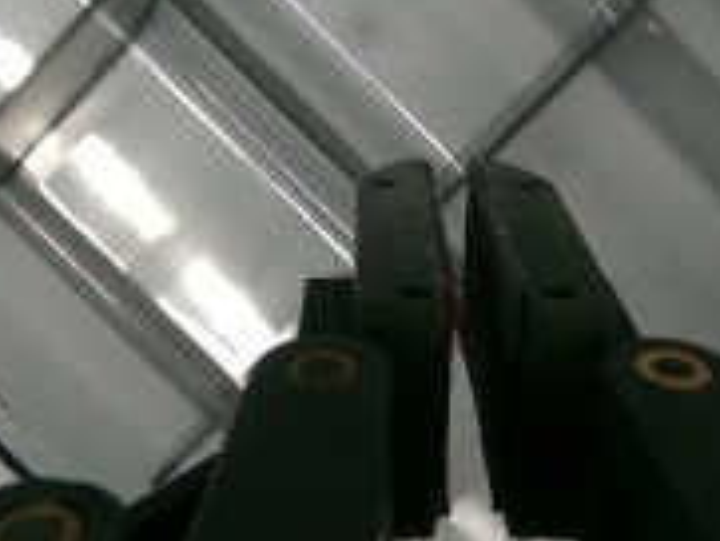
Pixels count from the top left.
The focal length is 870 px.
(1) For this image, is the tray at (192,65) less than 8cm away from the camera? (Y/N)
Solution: N.
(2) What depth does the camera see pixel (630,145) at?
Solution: ~15.2cm.
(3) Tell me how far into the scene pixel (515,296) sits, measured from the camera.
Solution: ~7.7cm.
